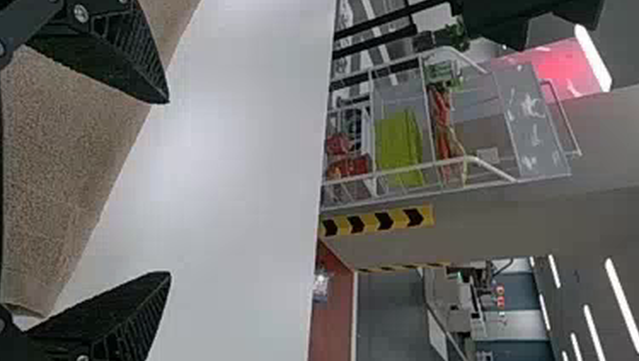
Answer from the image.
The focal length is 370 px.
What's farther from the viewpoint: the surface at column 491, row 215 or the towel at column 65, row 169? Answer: the surface at column 491, row 215
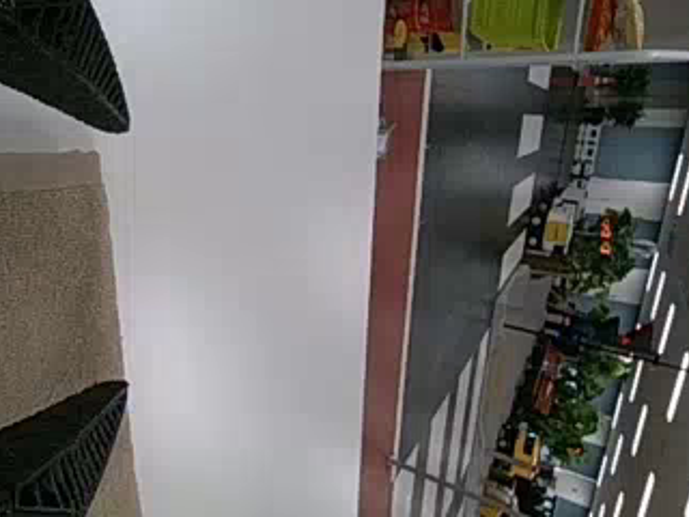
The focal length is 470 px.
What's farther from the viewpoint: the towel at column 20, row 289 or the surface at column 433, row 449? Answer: the surface at column 433, row 449
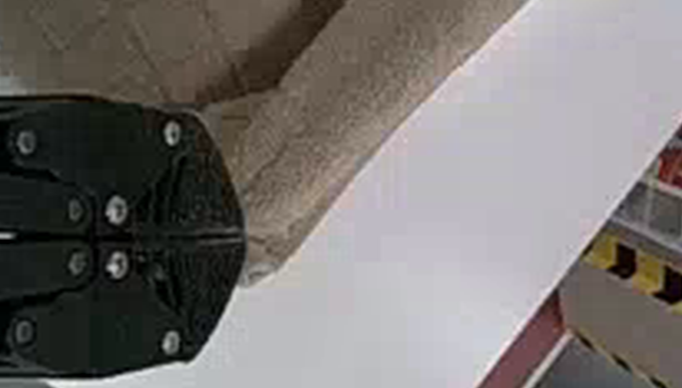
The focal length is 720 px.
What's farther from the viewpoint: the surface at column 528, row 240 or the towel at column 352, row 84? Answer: the surface at column 528, row 240
